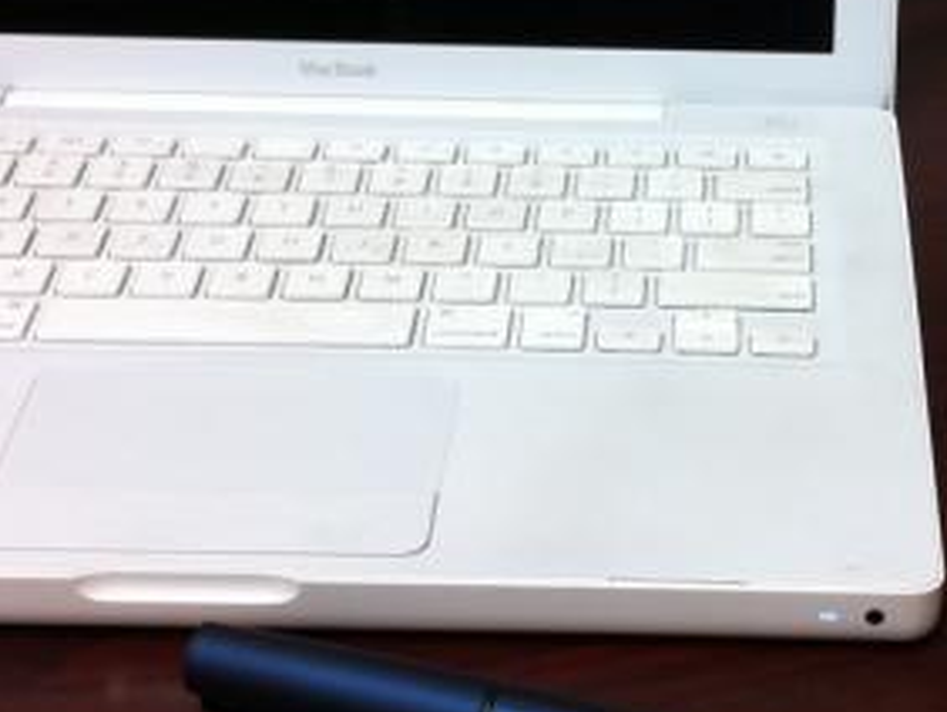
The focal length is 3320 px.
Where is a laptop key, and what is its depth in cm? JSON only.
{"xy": [230, 324], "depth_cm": 81.3}
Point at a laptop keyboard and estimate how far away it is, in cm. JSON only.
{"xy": [290, 243], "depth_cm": 84.2}
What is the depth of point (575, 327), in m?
0.813
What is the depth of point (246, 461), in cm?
77.0
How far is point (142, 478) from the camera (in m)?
0.764
